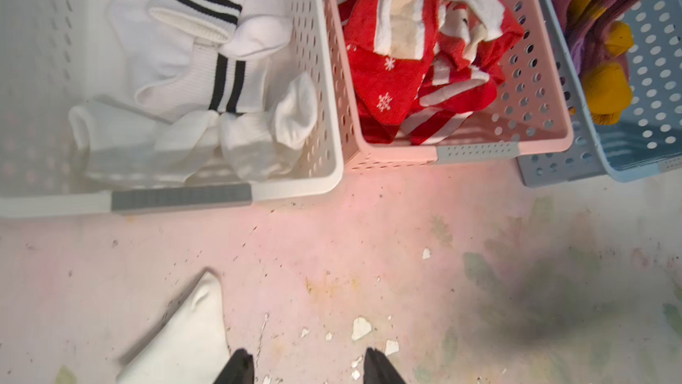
The horizontal and vertical correction to target the white sock near column 198, row 3 is 0.11 m left and 0.13 m up.
The up/down offset of the white basket near column 53, row 57 from the tool axis, in the end effector's frame, is 0.08 m up.
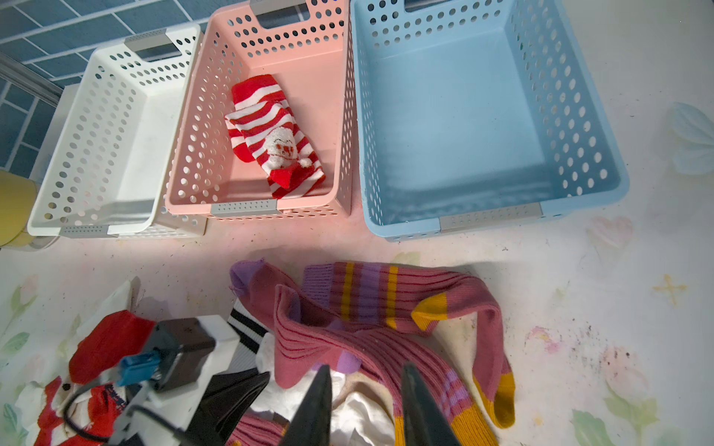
The horizontal and vertical correction to target the red-white striped sock is 0.11 m left and 0.04 m up.
The up/down offset of the blue basket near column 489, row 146 from the tool axis, in the end effector's frame, is 0.04 m up.
